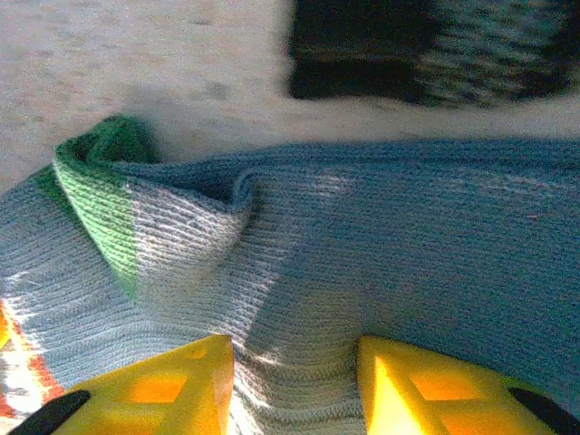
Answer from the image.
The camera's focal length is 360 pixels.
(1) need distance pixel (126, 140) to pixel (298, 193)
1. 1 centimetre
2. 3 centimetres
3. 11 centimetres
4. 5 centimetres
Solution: 4
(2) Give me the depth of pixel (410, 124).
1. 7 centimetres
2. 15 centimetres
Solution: 1
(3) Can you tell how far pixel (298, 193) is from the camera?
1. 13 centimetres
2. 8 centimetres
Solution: 2
